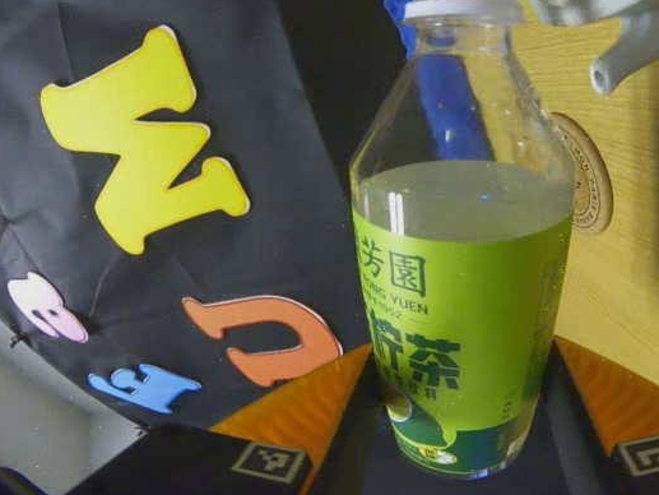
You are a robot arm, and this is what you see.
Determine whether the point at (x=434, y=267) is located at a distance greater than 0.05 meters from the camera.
yes

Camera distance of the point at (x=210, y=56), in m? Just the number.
0.519

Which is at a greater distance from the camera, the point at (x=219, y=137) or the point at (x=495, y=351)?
point at (x=219, y=137)

